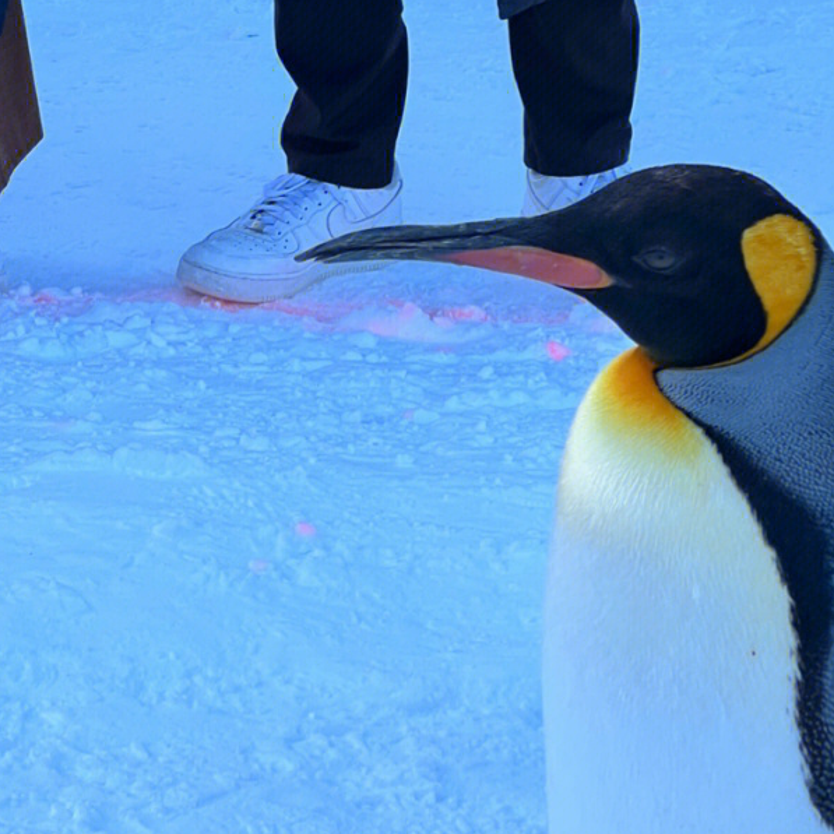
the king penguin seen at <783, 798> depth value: 240 centimetres
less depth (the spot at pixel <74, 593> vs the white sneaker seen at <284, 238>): the spot at pixel <74, 593>
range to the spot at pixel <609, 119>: 436 centimetres
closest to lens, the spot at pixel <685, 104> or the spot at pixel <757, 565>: the spot at pixel <757, 565>
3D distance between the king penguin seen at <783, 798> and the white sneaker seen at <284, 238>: 198 centimetres
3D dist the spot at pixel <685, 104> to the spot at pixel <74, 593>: 194 centimetres
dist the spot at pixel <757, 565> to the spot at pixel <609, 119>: 201 centimetres
